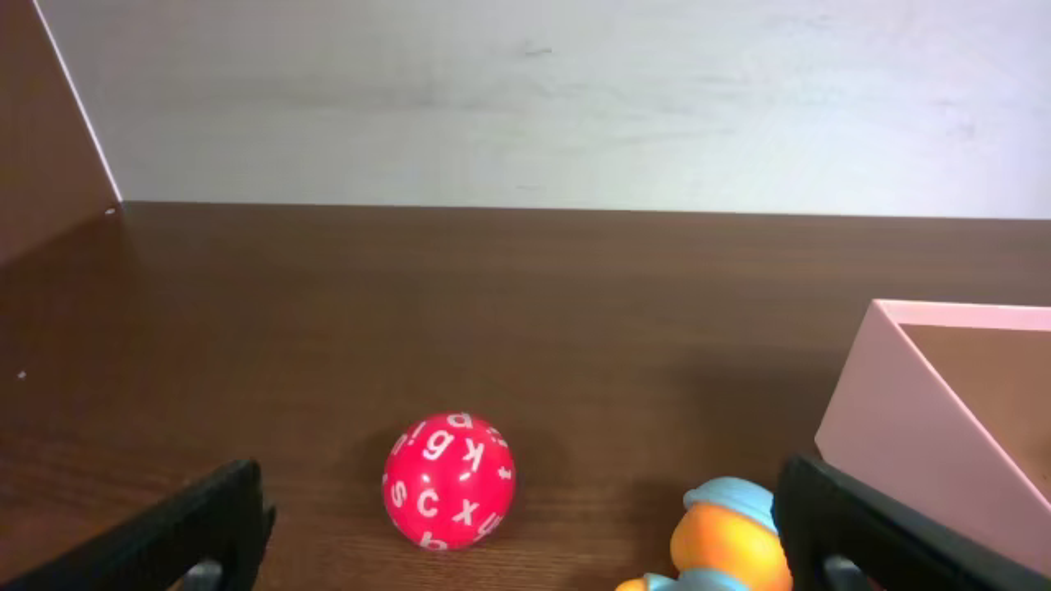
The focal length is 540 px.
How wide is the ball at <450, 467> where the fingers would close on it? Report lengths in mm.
Best guess: 61 millimeters.

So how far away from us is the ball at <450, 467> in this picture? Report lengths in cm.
The depth is 23.9 centimeters.

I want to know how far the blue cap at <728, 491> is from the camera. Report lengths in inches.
Roughly 9.3 inches.

